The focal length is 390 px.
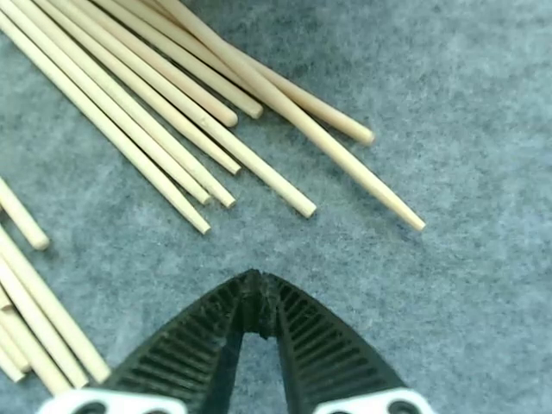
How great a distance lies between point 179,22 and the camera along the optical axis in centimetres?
15.3

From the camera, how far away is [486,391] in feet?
0.42

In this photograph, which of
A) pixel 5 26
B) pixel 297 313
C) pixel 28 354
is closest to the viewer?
pixel 297 313

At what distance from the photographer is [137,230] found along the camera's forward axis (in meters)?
0.15

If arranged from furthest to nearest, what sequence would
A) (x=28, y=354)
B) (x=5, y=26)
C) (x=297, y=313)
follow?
(x=5, y=26), (x=28, y=354), (x=297, y=313)

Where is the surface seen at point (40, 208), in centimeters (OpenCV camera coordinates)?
(-9.5, 0.0, 15.1)

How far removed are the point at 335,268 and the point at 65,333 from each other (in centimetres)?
9.8

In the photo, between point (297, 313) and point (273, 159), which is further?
point (273, 159)

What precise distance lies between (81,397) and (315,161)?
10.2cm

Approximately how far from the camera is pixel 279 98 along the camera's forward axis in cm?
14.4

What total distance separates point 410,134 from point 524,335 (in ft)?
0.26

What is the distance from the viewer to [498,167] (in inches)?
5.53

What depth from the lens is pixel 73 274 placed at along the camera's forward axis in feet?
0.48

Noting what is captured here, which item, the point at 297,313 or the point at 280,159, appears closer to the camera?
the point at 297,313

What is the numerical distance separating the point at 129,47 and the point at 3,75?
0.187 ft

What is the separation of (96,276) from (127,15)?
4.07 inches

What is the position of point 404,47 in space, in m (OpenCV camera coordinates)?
(0.046, -0.062, 0.150)

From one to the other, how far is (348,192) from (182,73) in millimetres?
79

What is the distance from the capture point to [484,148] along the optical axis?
0.14 m

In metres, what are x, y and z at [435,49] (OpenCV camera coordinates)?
(0.057, -0.060, 0.149)

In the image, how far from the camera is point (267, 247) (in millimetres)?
142

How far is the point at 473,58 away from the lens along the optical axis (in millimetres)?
148
